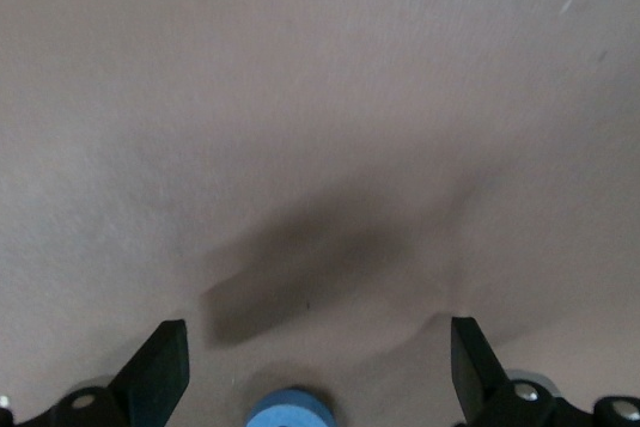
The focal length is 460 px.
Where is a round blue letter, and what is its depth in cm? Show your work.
Pixel: (290, 424)
Opposite edges: (250, 416), (333, 416)
Size in the image = 333 − 250 = 83 px
Physical size ≈ 2.8 cm
Distance from the camera = focal length × physical size / size in the image = 460 × 2.8 / 83 = 15.5 cm
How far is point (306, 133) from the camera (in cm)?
14.6
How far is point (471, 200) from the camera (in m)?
0.148
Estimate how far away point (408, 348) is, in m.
0.158
